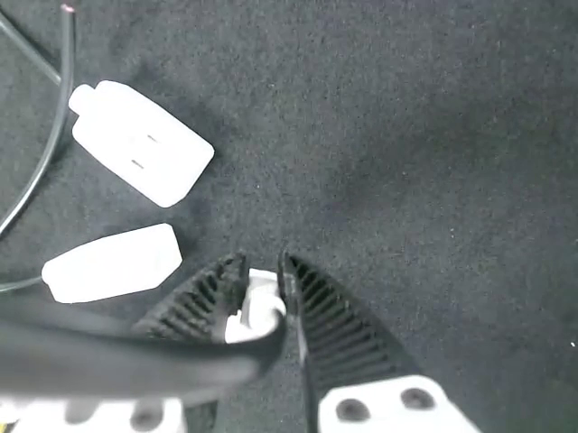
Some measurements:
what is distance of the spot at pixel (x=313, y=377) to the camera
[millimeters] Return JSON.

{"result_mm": 84}

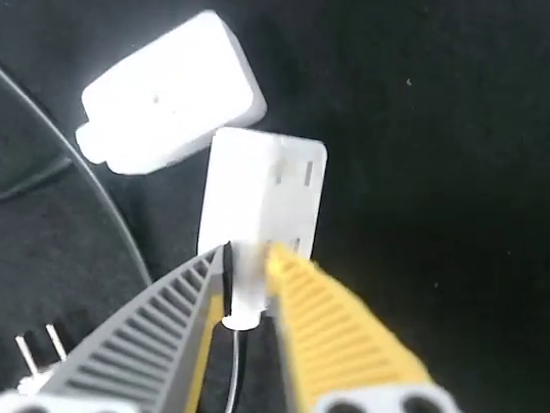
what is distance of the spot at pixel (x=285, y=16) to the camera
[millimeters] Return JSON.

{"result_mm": 128}

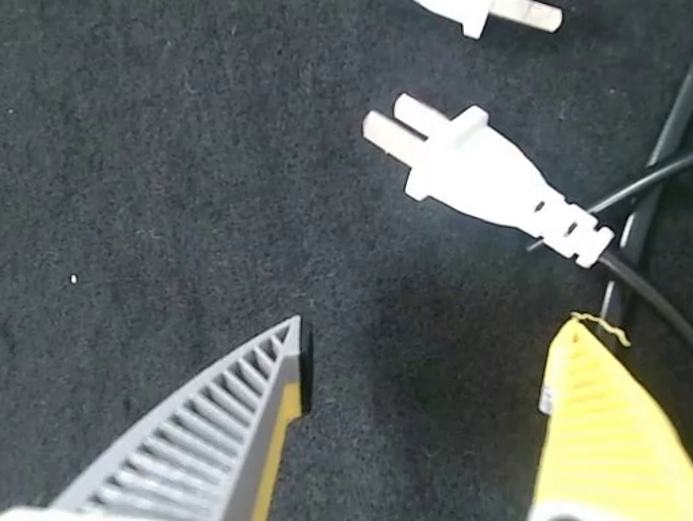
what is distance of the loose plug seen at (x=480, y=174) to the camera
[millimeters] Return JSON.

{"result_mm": 121}

